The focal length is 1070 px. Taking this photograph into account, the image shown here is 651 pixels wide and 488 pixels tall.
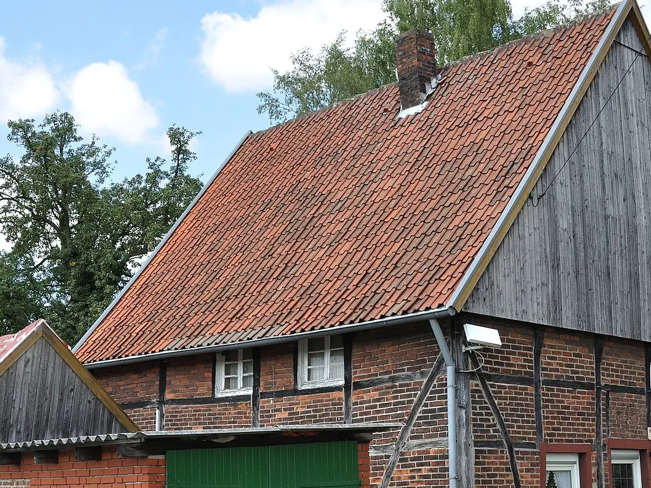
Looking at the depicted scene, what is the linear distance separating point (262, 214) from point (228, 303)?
278 cm

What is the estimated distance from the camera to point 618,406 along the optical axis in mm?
15934

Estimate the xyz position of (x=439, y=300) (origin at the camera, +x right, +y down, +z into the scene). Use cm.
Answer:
(137, 69, 1296)

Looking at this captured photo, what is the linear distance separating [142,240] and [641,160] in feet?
52.0

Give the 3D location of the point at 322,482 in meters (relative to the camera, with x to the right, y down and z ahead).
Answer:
(-0.03, 2.51, 11.18)

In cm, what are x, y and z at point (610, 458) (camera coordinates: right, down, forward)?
(415, 314, 1565)

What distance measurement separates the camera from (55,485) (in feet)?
37.0

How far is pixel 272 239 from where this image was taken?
17.8 meters

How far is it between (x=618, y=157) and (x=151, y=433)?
1003cm

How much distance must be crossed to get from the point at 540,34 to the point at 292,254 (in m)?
5.49

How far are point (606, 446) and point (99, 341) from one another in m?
8.59

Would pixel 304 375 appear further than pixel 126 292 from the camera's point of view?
No

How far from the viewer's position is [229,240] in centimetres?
1887

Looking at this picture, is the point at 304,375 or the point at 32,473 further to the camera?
the point at 304,375

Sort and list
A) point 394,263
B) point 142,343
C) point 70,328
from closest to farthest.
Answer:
point 394,263, point 142,343, point 70,328

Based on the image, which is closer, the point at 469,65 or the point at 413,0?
the point at 469,65

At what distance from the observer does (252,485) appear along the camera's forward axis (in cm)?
1060

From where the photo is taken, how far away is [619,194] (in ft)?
54.7

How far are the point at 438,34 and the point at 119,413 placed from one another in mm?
16495

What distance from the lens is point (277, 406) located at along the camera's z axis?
50.6 feet

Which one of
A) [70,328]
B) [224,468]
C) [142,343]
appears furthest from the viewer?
[70,328]

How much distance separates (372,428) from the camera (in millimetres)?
11313

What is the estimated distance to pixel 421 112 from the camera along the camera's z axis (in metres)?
18.2
